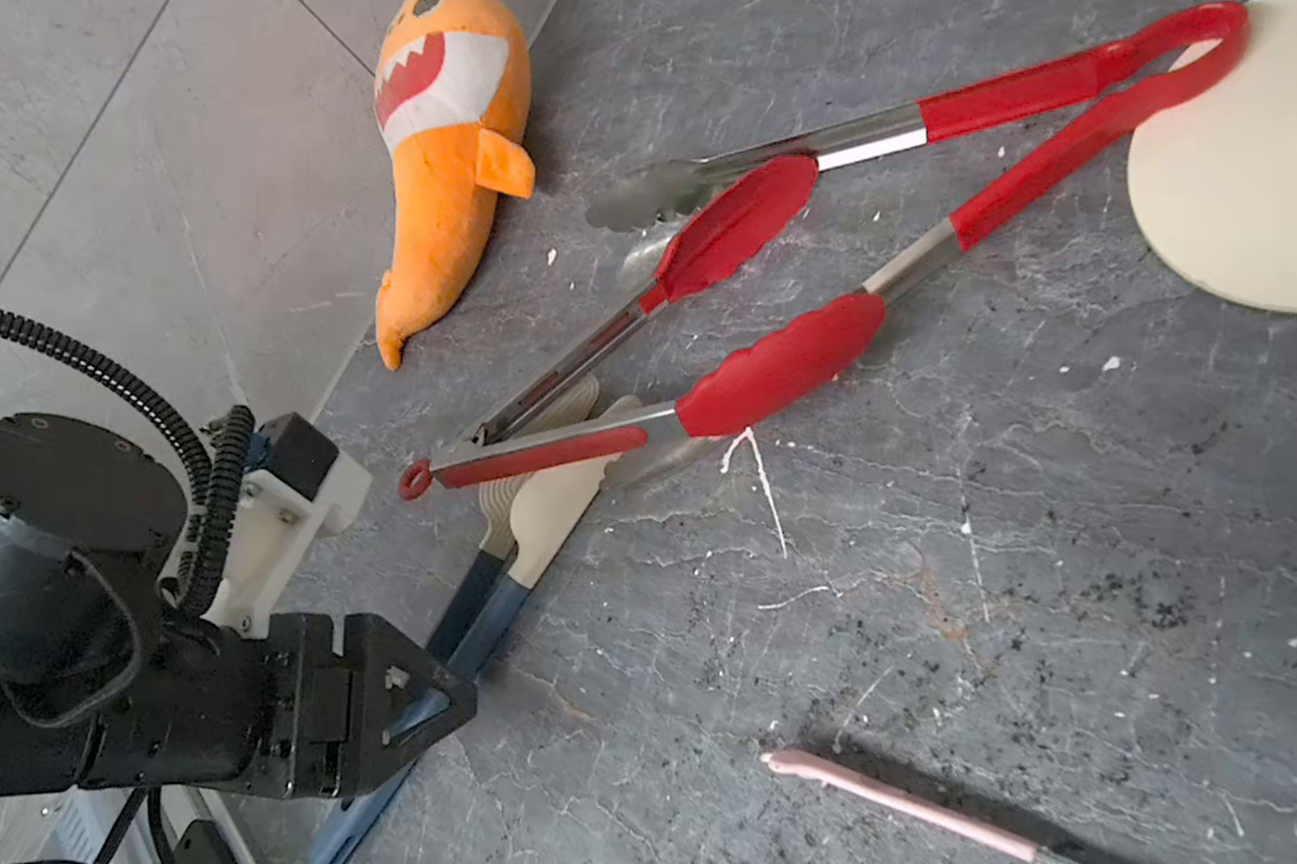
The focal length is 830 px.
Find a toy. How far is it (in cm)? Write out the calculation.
Position in the image: (448, 97)
Endpoints: (393, 176), (535, 175)
Span in the image = √((535 - 393)² + (176 - 175)²) = 142 px
Actual span ≈ 8.6 cm
Distance = focal length × actual span / span in the image = 830 × 8.6 / 142 = 50.3 cm
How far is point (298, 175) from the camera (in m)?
0.609
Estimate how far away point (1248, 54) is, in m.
0.316
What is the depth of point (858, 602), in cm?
33.6
